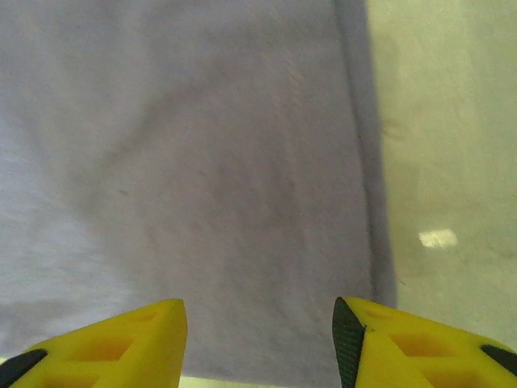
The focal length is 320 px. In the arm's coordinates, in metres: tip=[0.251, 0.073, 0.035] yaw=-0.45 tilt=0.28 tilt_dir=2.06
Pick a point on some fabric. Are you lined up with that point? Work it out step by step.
Fabric: at (205, 129)
Where the gripper would land: (275, 268)
Offset right in the image: about -0.024 m
Offset up in the image: about 0.050 m
Image right, in the arm's axes = (cos(yaw), sin(yaw)) = (cos(-0.45), sin(-0.45)) = (0.900, -0.435)
Image up, in the arm's axes = (-sin(yaw), cos(yaw)) = (0.435, 0.900)
Move = offset right * image right + offset up * image up = -0.024 * (0.900, -0.435) + 0.050 * (0.435, 0.900) = (0.000, 0.055) m
Target = tip + move = (0.251, 0.073) + (0.000, 0.055) = (0.251, 0.128) m
Length of the move = sqrt(0.000^2 + 0.055^2) = 0.055 m
Lined up (within 0.02 m)? 0.055 >= 0.02, so no
